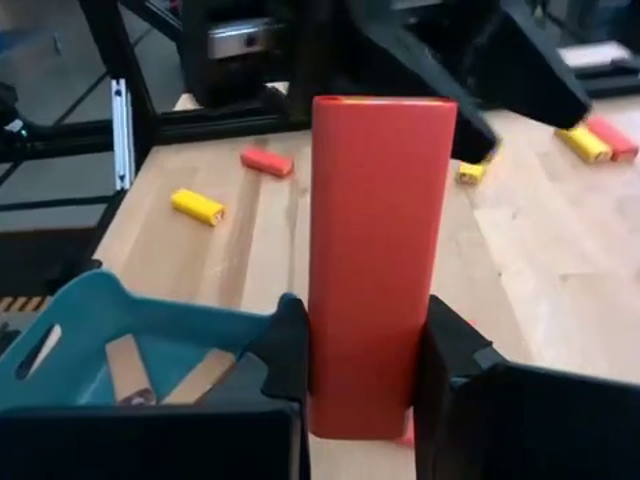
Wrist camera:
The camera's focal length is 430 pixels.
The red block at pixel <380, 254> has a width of 24 mm.
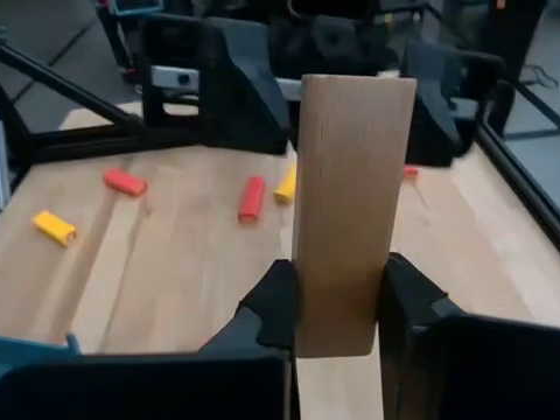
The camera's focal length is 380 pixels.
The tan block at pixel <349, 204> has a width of 24 mm.
